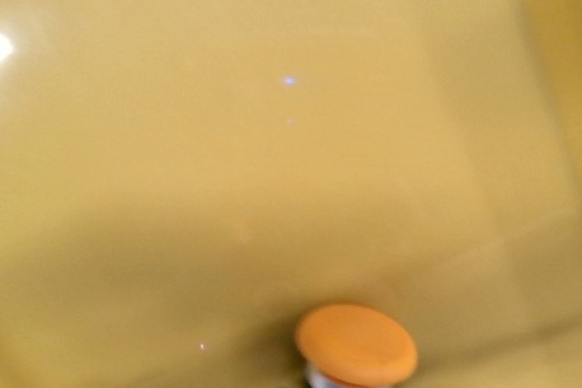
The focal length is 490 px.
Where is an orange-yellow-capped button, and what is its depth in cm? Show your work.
Pixel: (358, 346)
Opposite edges: (303, 319), (411, 373)
Size in the image = √((411 − 303)² + (373 − 319)²) = 121 px
True size ≈ 3.8 cm
Depth = focal length × true size ÷ size in the image = 490 × 3.8 ÷ 121 = 15.4 cm
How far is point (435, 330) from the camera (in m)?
0.179
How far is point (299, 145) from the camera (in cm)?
15.5
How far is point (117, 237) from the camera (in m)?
0.164
